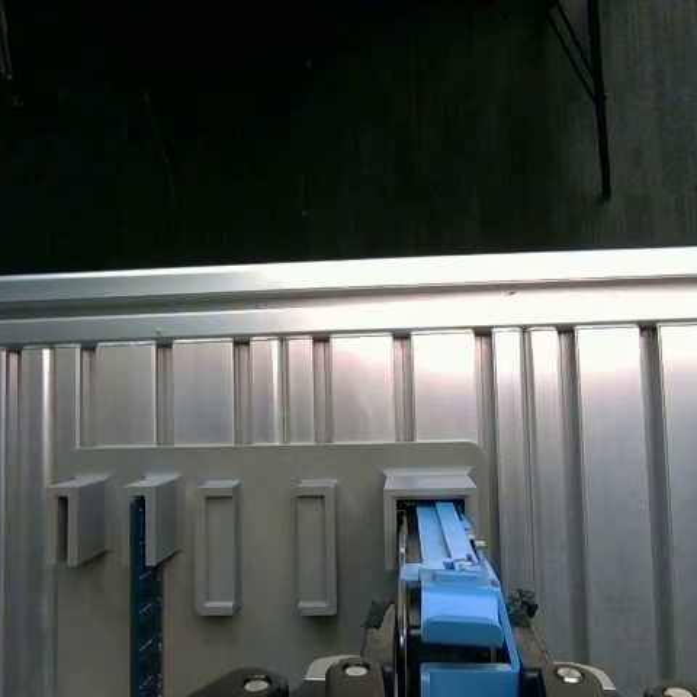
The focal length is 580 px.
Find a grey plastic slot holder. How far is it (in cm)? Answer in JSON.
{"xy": [317, 540], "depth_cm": 26.2}
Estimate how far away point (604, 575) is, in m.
0.273
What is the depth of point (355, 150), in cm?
111.5
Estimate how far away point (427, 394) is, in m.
0.278
